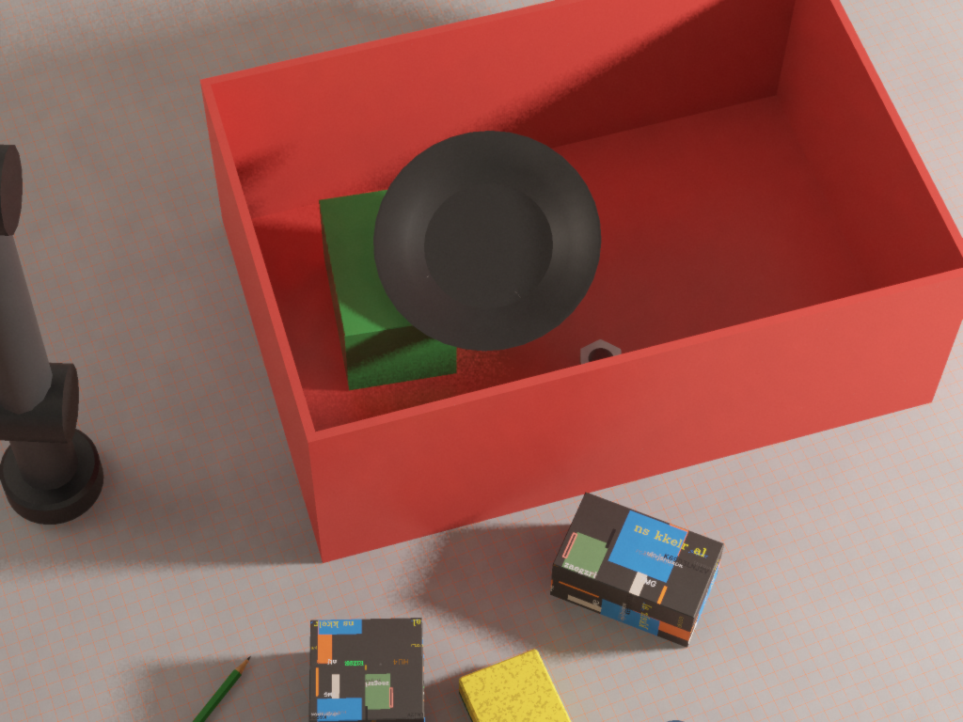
Tell me the distance from the viewpoint to the box near (636, 569). Answer in a sentence. From the viewpoint of this photo, the box near (636, 569) is 1.85 m away.
Tell me the distance from the viewpoint to the spot at pixel (71, 310). Answer in a sentence. The distance from the camera to the spot at pixel (71, 310) is 2.06 m.
Give me the depth of the plate near (487, 241). Answer in a sentence. The plate near (487, 241) has a depth from the camera of 1.96 m.
what is distance of the spot at pixel (541, 415) to the camera
Answer in a sentence. The spot at pixel (541, 415) appears at a camera distance of 1.81 m.
The spot at pixel (344, 414) and the plate near (487, 241): distance? Answer in a sentence. From the spot at pixel (344, 414) to the plate near (487, 241) it is 0.21 m.
which one closer to camera, the spot at pixel (649, 129) or the spot at pixel (257, 278)? Answer in a sentence. Depth-wise, of the spot at pixel (649, 129) and the spot at pixel (257, 278), the nearer is the spot at pixel (257, 278).
Along the viewing direction, how far away is the spot at pixel (344, 414)? Answer in a sentence. Seen from the camera, the spot at pixel (344, 414) lies at a depth of 2.00 m.
